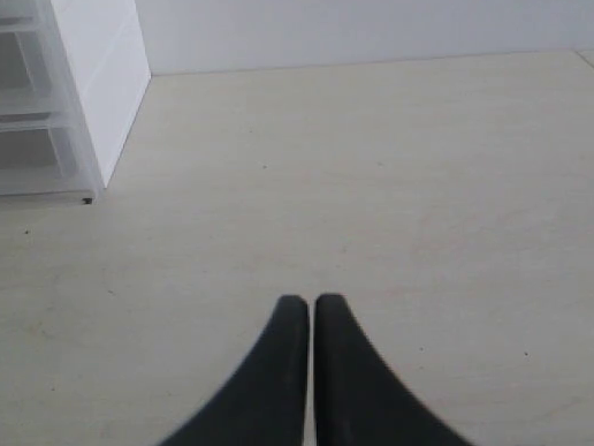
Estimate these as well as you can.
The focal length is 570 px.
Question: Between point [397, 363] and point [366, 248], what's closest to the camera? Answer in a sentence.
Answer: Looking at point [397, 363] and point [366, 248], the camera sits closer to point [397, 363].

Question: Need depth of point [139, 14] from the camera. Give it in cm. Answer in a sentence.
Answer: Along the camera's viewing axis, point [139, 14] is 61.9 cm out.

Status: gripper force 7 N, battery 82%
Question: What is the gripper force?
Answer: 7 N

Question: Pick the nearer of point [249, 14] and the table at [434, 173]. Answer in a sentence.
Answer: Of point [249, 14] and the table at [434, 173], nearest the camera position is the table at [434, 173].

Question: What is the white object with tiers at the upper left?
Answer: It looks like a rack or shelf unit

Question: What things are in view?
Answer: A pale wooden surface, a white rack or shelf, a white wall and dark gripper fingers

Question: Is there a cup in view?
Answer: No

